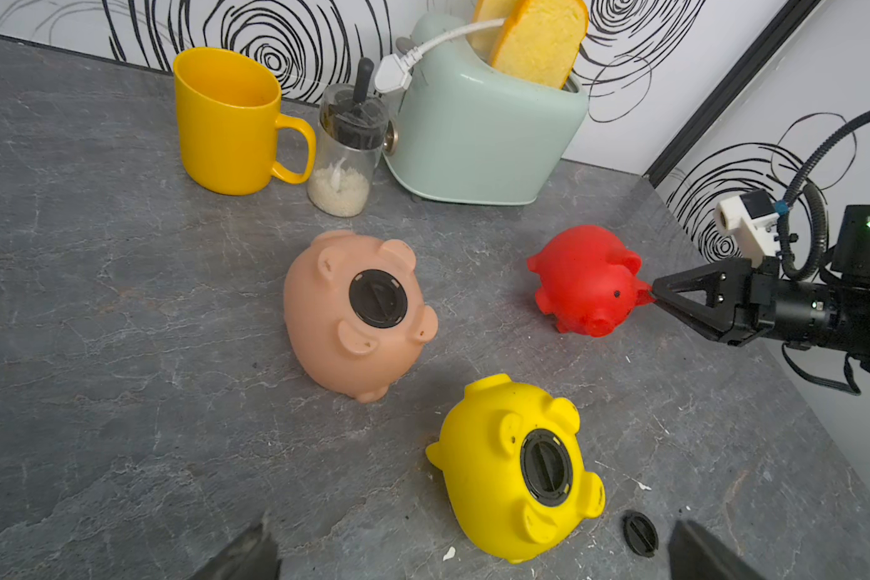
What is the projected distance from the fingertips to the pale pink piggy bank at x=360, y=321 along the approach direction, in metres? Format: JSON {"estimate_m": 0.188}
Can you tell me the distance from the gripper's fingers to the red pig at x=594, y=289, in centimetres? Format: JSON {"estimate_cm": 36.7}
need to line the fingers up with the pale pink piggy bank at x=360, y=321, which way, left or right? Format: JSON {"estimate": "left"}
